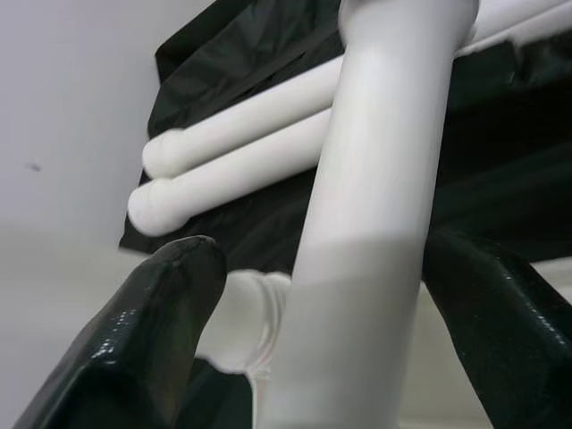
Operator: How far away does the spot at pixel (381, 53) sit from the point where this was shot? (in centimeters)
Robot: 10.1
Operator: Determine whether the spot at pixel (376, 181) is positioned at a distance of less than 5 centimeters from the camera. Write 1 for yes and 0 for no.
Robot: 0
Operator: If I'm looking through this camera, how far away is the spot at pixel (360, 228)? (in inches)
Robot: 3.4
